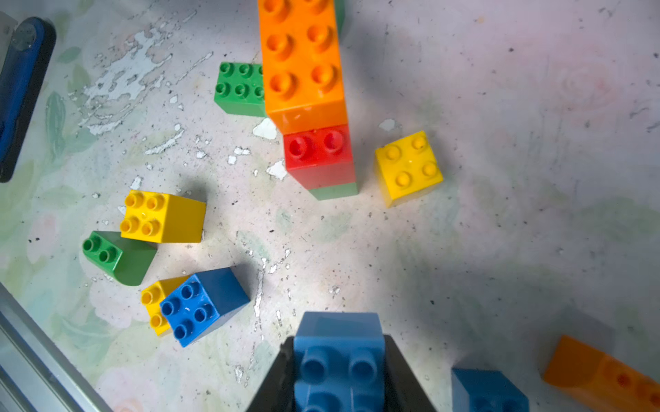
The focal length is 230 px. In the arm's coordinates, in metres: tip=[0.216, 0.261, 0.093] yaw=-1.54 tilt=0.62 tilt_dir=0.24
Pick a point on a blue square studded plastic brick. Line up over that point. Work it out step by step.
Blue square studded plastic brick: at (339, 360)
Going straight down, the gripper lands at: (334, 346)
Error right in the picture: about 0.004 m
Error up in the picture: about 0.002 m
Picture right, in the arm's axes = (cos(yaw), sin(yaw)) = (cos(-1.54), sin(-1.54)) = (0.031, -1.000)
Picture up, in the arm's axes = (-sin(yaw), cos(yaw)) = (1.000, 0.031)
Move = error right * picture right + error up * picture up = 0.004 * (0.031, -1.000) + 0.002 * (1.000, 0.031) = (0.002, -0.004) m
New position = tip + move = (0.216, 0.261) + (0.002, -0.004) = (0.218, 0.257) m
Length of the move = sqrt(0.002^2 + (-0.004)^2) = 0.004 m
Lined up to begin with (within 0.02 m)? 0.004 < 0.02, so yes
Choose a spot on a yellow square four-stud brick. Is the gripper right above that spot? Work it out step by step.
Yellow square four-stud brick: at (408, 166)
Going straight down, the gripper lands at: (334, 346)
Error right in the picture: about 0.039 m
Error up in the picture: about 0.083 m
Picture right, in the arm's axes = (cos(yaw), sin(yaw)) = (cos(-1.54), sin(-1.54)) = (0.031, -1.000)
Picture up, in the arm's axes = (-sin(yaw), cos(yaw)) = (1.000, 0.031)
Move = error right * picture right + error up * picture up = 0.039 * (0.031, -1.000) + 0.083 * (1.000, 0.031) = (0.084, -0.036) m
New position = tip + move = (0.216, 0.261) + (0.084, -0.036) = (0.300, 0.225) m
Length of the move = sqrt(0.084^2 + (-0.036)^2) = 0.091 m
Lined up (within 0.02 m)? 0.091 >= 0.02, so no
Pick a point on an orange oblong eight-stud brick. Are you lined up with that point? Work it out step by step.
Orange oblong eight-stud brick: at (303, 60)
Going straight down, the gripper lands at: (334, 346)
Error right in the picture: about -0.010 m
Error up in the picture: about 0.104 m
Picture right, in the arm's axes = (cos(yaw), sin(yaw)) = (cos(-1.54), sin(-1.54)) = (0.031, -1.000)
Picture up, in the arm's axes = (-sin(yaw), cos(yaw)) = (1.000, 0.031)
Move = error right * picture right + error up * picture up = -0.010 * (0.031, -1.000) + 0.104 * (1.000, 0.031) = (0.104, 0.013) m
New position = tip + move = (0.216, 0.261) + (0.104, 0.013) = (0.320, 0.274) m
Length of the move = sqrt(0.104^2 + 0.013^2) = 0.105 m
Lined up (within 0.02 m)? 0.105 >= 0.02, so no
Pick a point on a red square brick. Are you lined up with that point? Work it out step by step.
Red square brick: at (319, 157)
Going straight down, the gripper lands at: (334, 346)
Error right in the picture: about -0.007 m
Error up in the picture: about 0.075 m
Picture right, in the arm's axes = (cos(yaw), sin(yaw)) = (cos(-1.54), sin(-1.54)) = (0.031, -1.000)
Picture up, in the arm's axes = (-sin(yaw), cos(yaw)) = (1.000, 0.031)
Move = error right * picture right + error up * picture up = -0.007 * (0.031, -1.000) + 0.075 * (1.000, 0.031) = (0.075, 0.009) m
New position = tip + move = (0.216, 0.261) + (0.075, 0.009) = (0.291, 0.270) m
Length of the move = sqrt(0.075^2 + 0.009^2) = 0.076 m
Lined up (within 0.02 m)? 0.076 >= 0.02, so no
